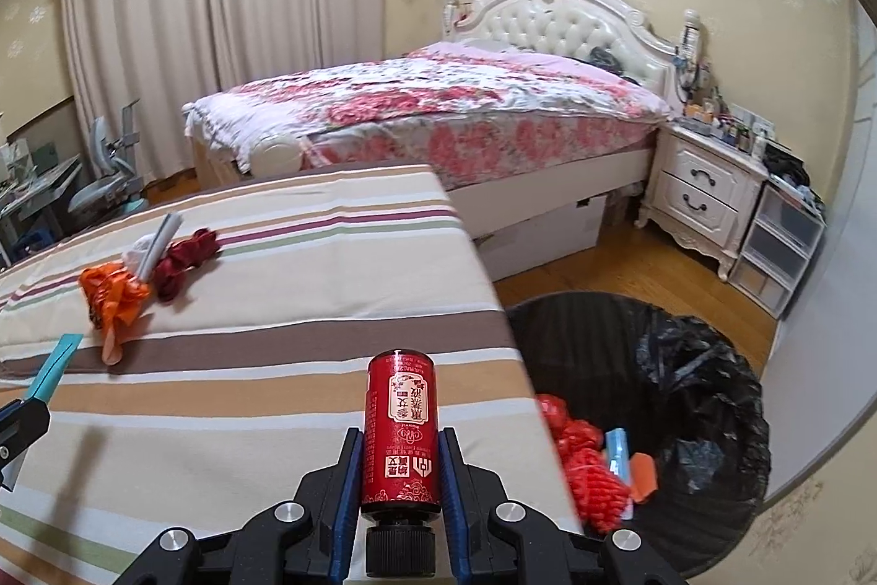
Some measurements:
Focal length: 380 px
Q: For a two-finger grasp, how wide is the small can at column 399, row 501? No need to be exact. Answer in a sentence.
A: The small can at column 399, row 501 has a width of 21 millimeters.
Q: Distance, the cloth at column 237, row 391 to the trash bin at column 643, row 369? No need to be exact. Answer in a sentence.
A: The estimated distance from the trash bin at column 643, row 369 to the cloth at column 237, row 391 is 331 millimeters.
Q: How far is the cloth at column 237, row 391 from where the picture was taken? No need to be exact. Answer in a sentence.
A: The cloth at column 237, row 391 lies at roughly 179 millimeters from the camera.
